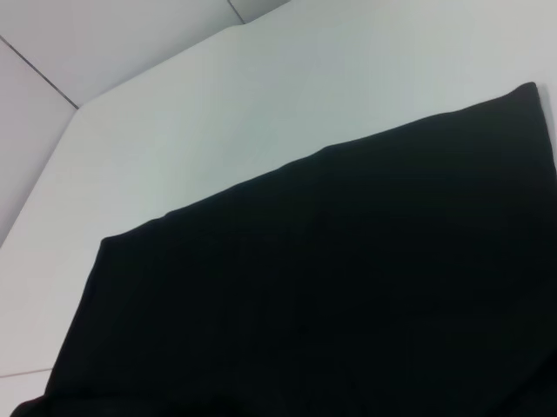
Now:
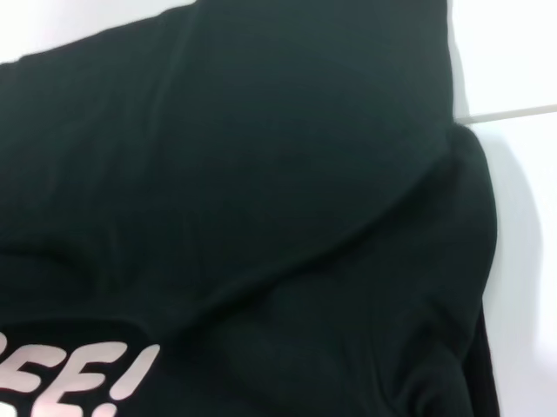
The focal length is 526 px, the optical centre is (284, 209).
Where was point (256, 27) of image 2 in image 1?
[376, 175]
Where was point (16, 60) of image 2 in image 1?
[164, 216]
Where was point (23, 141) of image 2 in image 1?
[183, 296]
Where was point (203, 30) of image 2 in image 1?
[326, 180]
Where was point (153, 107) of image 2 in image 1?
[295, 259]
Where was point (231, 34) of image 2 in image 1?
[354, 183]
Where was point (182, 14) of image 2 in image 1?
[304, 164]
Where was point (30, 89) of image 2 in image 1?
[179, 244]
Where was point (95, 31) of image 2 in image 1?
[227, 184]
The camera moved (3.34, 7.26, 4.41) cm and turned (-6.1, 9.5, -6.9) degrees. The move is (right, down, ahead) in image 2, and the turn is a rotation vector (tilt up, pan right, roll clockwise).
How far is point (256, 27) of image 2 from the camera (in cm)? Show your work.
Same point in image 1: (376, 175)
Lens distortion: small
Corrected for the turn = (376, 175) rotated by (6.1, -9.5, 6.9) degrees = (295, 125)
Shift in y = 125 - 27 = 98 px
Pixels from centre = 125 - 209 = -84 px
Depth = (focal length × move down - pixels from centre × move ahead) / shift = (526 × 7.26 - (-84) × 4.41) / 98 = (3818.76 - (-370.44)) / 98 = 4189.2 / 98 = 42.7 cm
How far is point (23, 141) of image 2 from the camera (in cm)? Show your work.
Same point in image 1: (183, 296)
Lens distortion: small
Corrected for the turn = (183, 296) rotated by (6.1, -9.5, 6.9) degrees = (84, 224)
Shift in y = 224 - 141 = 83 px
Pixels from centre = 224 - 209 = 15 px
Depth = (focal length × move down - pixels from centre × move ahead) / shift = (526 × 7.26 - 15 × 4.41) / 83 = (3818.76 - 66.15) / 83 = 3752.61 / 83 = 45.2 cm
